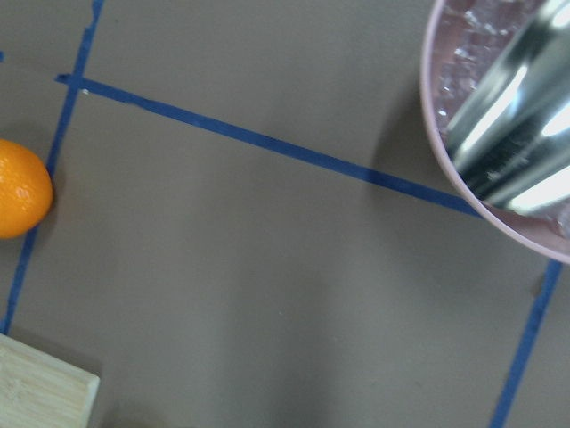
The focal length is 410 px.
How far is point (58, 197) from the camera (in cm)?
35.5
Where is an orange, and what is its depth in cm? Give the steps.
Location: (27, 192)
Endpoints: (26, 148), (26, 231)
Apparent size = 231 - 148 = 83 px
Actual size ~ 6.6 cm
Distance = focal length * actual size / apparent size = 410 * 6.6 / 83 = 32.6 cm
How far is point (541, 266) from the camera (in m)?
0.30
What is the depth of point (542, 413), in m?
0.31
